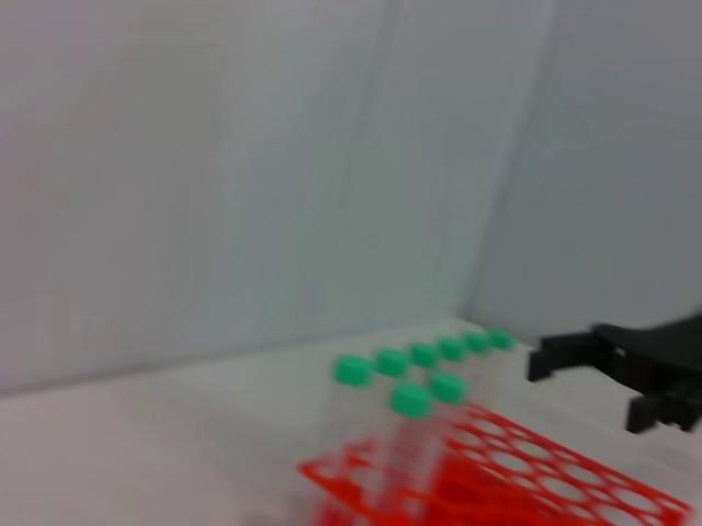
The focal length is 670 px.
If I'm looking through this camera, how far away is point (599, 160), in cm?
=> Somewhere near 87.7 centimetres.
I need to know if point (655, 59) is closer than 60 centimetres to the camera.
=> nope
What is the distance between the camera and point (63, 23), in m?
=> The camera is 0.405 metres from point (63, 23).
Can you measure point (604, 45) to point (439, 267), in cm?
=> Roughly 35.6 centimetres in a straight line.
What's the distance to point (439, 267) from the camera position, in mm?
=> 871 millimetres or so.
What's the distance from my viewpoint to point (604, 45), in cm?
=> Approximately 86.8 centimetres.
